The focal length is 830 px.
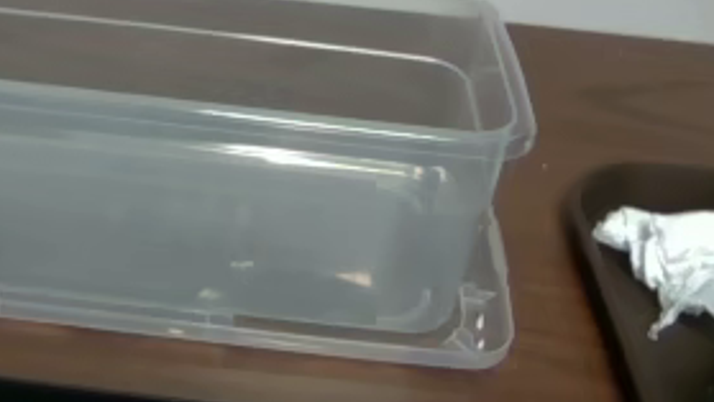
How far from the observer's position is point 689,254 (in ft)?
1.197

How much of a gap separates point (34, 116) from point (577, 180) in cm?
27.3

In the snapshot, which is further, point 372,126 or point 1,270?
point 1,270

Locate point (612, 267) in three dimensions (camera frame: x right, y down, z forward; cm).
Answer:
(11.5, 3.0, 39.0)

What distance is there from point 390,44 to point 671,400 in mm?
187

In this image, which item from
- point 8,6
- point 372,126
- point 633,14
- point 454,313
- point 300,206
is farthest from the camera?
point 633,14

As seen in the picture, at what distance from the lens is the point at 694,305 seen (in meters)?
0.351

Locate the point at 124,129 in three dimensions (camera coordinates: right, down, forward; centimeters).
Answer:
(-7.9, -2.4, 27.5)

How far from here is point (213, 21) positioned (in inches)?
15.09

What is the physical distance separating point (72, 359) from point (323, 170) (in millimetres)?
120

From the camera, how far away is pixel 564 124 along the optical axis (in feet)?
1.651

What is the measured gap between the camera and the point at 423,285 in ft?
1.069

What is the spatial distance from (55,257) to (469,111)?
0.176 metres

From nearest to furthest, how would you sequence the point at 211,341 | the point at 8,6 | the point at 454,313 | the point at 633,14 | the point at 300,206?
the point at 300,206
the point at 211,341
the point at 454,313
the point at 8,6
the point at 633,14

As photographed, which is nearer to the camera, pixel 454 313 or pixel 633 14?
pixel 454 313

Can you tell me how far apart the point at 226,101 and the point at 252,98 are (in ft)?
0.043

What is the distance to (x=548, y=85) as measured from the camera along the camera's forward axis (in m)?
0.542

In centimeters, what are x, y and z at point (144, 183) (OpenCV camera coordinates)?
(-7.8, -0.7, 29.8)

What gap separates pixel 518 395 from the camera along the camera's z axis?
32.7 cm

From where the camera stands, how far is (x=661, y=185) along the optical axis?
0.446 metres

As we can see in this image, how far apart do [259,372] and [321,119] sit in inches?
4.13

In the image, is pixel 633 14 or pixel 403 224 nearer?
pixel 403 224

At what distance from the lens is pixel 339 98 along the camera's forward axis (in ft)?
1.294
